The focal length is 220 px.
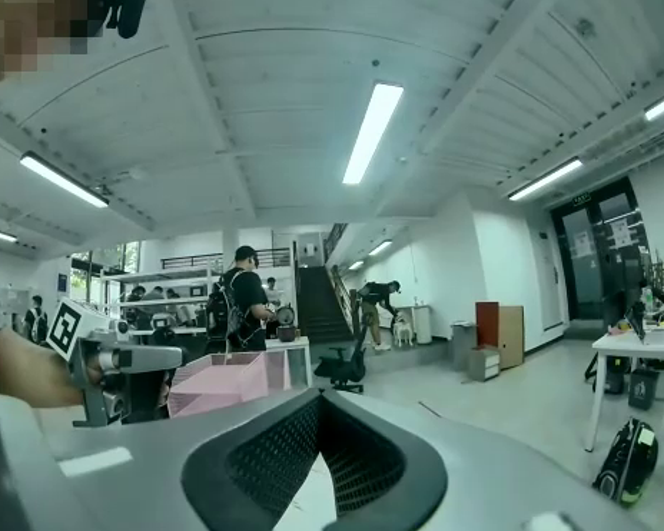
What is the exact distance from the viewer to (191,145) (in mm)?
1884

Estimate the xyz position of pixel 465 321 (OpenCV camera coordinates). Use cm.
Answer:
(222.6, 88.5, 320.5)

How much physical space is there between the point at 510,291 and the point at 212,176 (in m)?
4.578

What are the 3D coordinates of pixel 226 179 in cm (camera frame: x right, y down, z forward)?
(-136.1, -114.7, 260.1)

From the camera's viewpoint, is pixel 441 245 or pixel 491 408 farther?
pixel 441 245

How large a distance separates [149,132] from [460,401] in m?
4.206

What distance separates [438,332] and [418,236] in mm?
2036

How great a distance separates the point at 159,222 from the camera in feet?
10.736

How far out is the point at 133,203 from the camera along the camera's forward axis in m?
2.557

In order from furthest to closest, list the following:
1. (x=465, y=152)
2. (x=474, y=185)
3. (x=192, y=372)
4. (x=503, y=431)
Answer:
(x=474, y=185) → (x=465, y=152) → (x=503, y=431) → (x=192, y=372)

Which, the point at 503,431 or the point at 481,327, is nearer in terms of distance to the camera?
the point at 503,431

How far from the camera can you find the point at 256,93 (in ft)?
4.923

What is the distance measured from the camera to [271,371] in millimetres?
699

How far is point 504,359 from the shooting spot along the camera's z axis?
7.937 ft

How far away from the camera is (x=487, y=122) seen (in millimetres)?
1875

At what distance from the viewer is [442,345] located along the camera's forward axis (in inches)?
140.57

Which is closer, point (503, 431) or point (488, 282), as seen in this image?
point (503, 431)

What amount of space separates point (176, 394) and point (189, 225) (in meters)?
3.694

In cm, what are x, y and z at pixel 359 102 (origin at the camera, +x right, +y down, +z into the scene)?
(25.6, -146.7, 172.3)

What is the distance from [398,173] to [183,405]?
3062mm

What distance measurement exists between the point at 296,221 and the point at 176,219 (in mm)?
2158

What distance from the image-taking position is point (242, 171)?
2.492m

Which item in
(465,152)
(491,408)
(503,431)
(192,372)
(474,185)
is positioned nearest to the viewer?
(192,372)
